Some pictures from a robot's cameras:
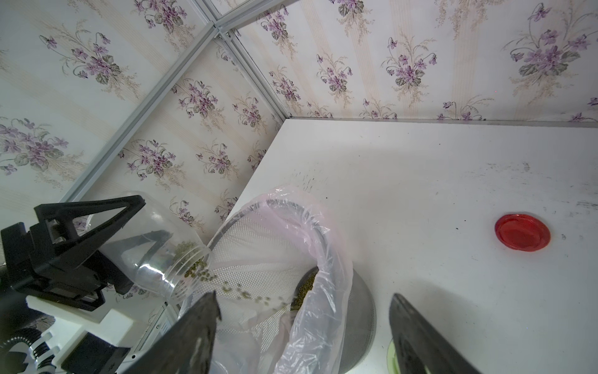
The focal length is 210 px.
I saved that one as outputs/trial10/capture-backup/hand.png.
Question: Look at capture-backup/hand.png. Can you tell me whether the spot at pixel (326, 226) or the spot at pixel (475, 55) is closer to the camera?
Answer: the spot at pixel (326, 226)

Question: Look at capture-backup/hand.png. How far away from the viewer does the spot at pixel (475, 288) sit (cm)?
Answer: about 35.9cm

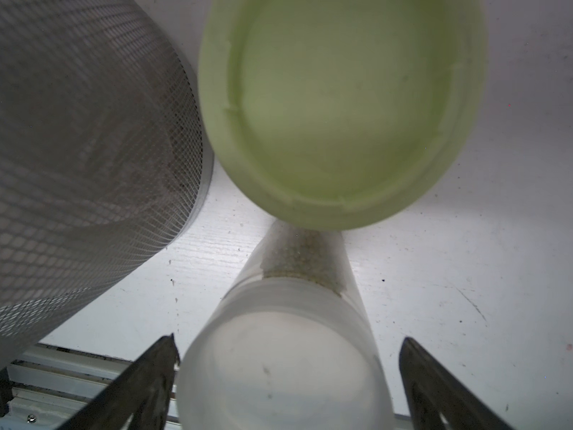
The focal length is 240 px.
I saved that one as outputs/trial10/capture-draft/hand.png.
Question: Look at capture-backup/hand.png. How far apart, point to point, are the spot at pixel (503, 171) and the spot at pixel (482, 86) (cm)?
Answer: about 18.5cm

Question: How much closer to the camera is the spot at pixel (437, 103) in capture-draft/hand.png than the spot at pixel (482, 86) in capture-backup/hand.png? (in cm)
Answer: 39.4cm

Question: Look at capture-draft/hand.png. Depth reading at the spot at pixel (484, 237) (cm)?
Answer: about 17.7cm

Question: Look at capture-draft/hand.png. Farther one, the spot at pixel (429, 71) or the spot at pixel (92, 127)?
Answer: the spot at pixel (92, 127)

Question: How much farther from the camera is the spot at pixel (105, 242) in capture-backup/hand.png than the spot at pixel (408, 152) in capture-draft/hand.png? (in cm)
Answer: 13.3cm

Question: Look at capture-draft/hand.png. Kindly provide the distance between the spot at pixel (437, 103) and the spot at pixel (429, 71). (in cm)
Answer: about 0.9cm

